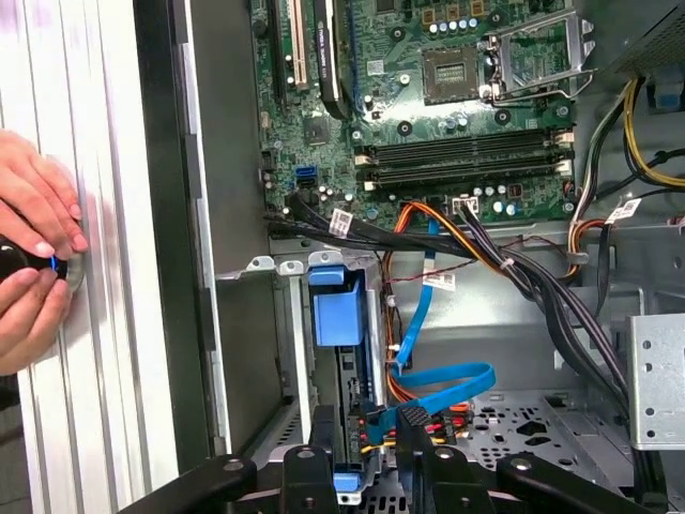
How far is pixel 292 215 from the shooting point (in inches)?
14.00

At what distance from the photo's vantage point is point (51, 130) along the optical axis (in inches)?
16.49

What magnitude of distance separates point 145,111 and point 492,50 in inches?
10.16

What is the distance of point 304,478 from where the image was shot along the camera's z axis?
0.100 metres

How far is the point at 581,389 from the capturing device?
34.3cm

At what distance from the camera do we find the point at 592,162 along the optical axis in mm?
317

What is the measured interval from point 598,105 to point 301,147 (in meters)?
0.236

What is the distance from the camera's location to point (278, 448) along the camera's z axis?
0.268m

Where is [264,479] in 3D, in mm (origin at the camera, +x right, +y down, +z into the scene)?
(-19, 57, 110)

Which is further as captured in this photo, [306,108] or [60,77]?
[60,77]

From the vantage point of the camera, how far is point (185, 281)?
209 millimetres

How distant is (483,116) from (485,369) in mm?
206

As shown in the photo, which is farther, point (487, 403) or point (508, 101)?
point (487, 403)

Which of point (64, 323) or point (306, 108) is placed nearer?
point (306, 108)

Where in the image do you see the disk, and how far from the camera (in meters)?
(351, 402), 0.221 meters

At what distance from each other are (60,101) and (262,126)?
22.4cm

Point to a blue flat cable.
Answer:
(455, 395)

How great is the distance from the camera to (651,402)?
0.187 metres

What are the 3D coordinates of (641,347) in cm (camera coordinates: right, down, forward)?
(13.4, 3.8, 18.7)
